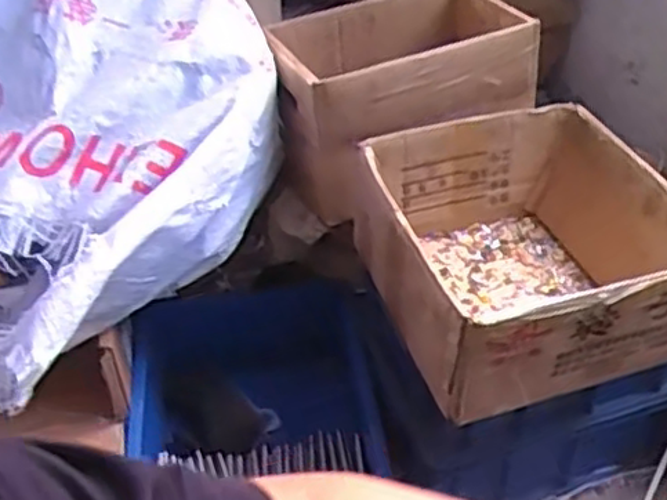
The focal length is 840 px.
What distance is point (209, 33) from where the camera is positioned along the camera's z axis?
0.983 meters

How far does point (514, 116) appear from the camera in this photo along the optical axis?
38.36 inches

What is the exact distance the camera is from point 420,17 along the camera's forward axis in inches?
46.92

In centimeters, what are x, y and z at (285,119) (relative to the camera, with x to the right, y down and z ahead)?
(-6.1, -16.6, 106.4)

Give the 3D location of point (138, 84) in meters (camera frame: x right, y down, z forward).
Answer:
(-0.216, -0.183, 0.938)

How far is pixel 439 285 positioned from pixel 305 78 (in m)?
0.351

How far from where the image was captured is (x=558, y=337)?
2.491ft

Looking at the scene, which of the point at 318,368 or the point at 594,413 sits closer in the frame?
the point at 594,413

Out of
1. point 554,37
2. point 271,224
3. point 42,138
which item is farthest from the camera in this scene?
point 554,37

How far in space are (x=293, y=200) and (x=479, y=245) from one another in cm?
28.6

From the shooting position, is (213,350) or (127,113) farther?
(213,350)

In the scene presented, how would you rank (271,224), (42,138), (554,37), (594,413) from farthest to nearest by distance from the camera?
(554,37) → (271,224) → (594,413) → (42,138)

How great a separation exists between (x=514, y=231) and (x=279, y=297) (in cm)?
35.0

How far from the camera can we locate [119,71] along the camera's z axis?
0.969m

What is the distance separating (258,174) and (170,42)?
0.186 m

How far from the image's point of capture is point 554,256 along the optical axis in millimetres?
991

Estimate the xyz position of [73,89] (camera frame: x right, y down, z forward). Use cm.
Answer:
(-29.6, -18.3, 96.7)

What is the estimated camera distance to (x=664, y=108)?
5.402 ft

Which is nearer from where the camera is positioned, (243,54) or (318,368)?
(243,54)

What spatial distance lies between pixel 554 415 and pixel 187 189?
51.1 cm

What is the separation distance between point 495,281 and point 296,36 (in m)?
0.449

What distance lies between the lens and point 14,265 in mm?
927

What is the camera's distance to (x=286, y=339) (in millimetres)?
1168
